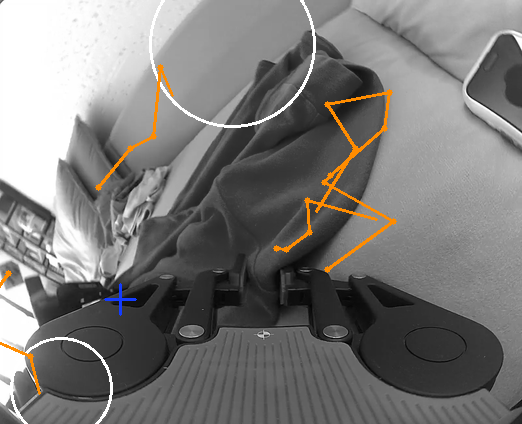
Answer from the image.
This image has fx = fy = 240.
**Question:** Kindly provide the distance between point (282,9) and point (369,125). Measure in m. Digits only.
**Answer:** 0.431

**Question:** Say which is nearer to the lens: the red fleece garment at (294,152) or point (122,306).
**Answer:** point (122,306)

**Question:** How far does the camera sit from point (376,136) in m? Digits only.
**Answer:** 0.137

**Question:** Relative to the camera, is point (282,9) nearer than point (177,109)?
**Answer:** Yes

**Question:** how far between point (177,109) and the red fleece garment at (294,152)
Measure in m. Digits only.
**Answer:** 0.549

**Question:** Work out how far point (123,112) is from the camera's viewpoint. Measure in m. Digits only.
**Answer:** 0.654

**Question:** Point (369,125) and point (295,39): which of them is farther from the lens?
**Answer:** point (295,39)

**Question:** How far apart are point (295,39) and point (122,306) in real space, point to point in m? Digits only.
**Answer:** 0.525

